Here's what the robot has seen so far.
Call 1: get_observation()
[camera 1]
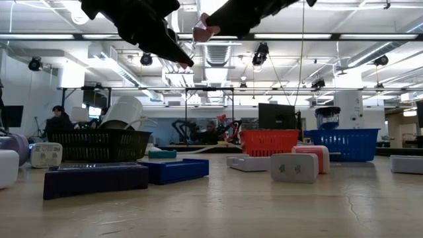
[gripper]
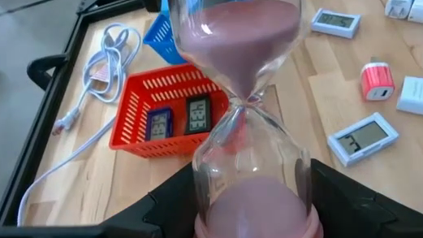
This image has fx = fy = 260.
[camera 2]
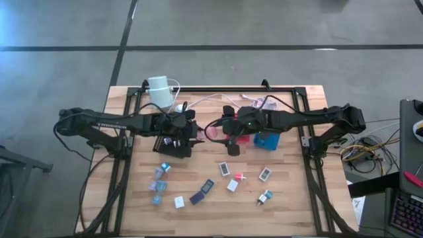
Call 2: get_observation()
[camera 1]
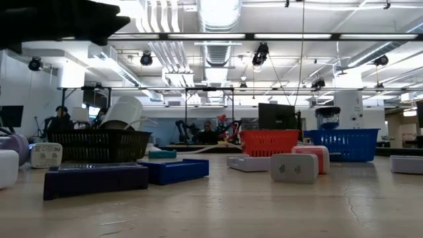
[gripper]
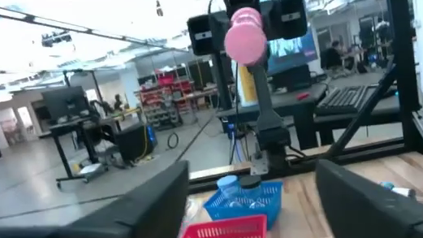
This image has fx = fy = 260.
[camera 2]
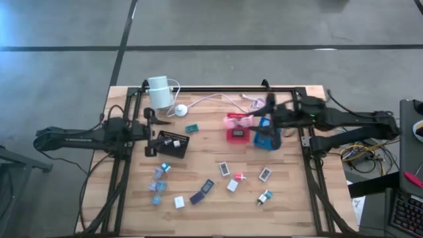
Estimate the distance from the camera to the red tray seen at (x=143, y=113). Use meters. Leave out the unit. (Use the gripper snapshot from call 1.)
0.373
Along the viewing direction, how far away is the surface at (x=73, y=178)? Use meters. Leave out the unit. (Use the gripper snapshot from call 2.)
3.985
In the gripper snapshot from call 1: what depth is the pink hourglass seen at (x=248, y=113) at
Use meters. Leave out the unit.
0.075
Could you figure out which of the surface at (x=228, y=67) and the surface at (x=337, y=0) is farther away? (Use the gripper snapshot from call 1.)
surface at (x=337, y=0)
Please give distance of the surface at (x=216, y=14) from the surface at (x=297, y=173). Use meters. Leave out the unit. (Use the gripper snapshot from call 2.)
0.490
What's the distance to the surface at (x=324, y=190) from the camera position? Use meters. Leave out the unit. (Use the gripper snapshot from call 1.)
0.081
